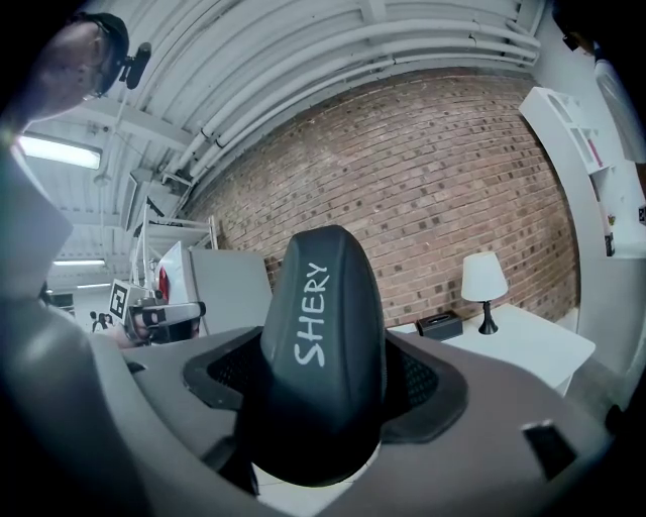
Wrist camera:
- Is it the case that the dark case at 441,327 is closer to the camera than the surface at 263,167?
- Yes.
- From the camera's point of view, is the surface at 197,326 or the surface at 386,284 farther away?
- The surface at 386,284.
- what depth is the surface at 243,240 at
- 1187 millimeters.
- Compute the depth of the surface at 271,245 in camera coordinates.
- 1082 millimeters.
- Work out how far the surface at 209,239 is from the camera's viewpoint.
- 1260 millimeters.
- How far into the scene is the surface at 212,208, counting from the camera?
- 1386 millimeters.
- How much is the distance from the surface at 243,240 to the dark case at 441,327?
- 1448 millimeters.
